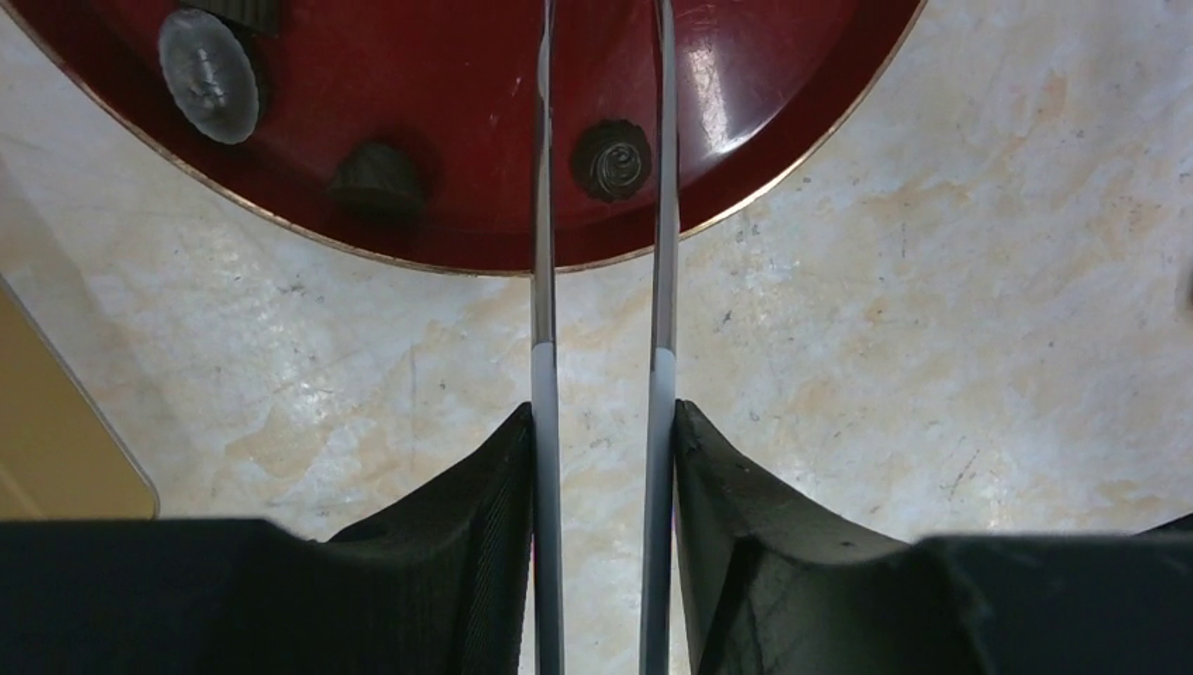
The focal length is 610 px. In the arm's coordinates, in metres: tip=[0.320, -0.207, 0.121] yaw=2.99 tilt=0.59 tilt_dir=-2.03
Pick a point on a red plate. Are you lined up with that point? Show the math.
Red plate: pixel (408, 73)
Going straight down, the gripper lands at: (556, 308)
Offset right in the image ≈ -0.048 m
Offset up in the image ≈ 0.086 m
Image right, in the arm's axes = (cos(yaw), sin(yaw)) = (cos(2.99), sin(2.99)) = (-0.989, 0.151)
Image up, in the arm's axes = (-sin(yaw), cos(yaw)) = (-0.151, -0.989)
Move = offset right * image right + offset up * image up = -0.048 * (-0.989, 0.151) + 0.086 * (-0.151, -0.989) = (0.034, -0.092) m
Target = tip + move = (0.320, -0.207) + (0.034, -0.092) = (0.354, -0.299) m
Distance to move = sqrt(0.034^2 + (-0.092)^2) = 0.098 m
Lined up (within 0.02 m)? 0.098 >= 0.02, so no
